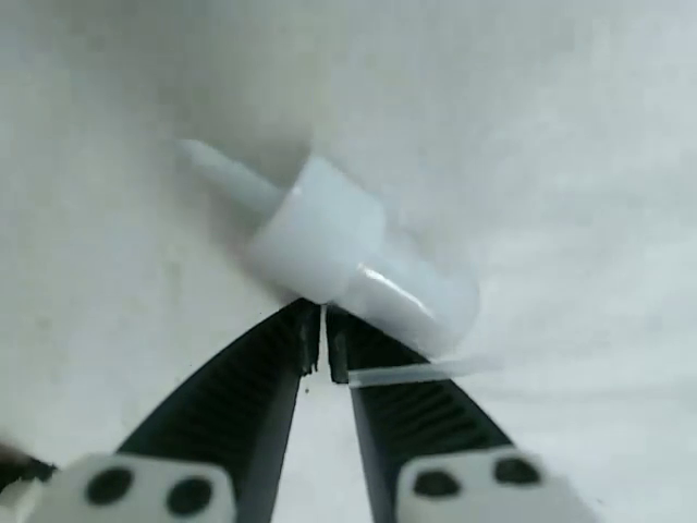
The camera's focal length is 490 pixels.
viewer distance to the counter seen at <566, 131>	0.096 m
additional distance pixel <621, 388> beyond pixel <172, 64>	0.034 m
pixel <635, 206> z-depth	0.103 m
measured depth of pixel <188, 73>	0.098 m
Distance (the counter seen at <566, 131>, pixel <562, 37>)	0.017 m
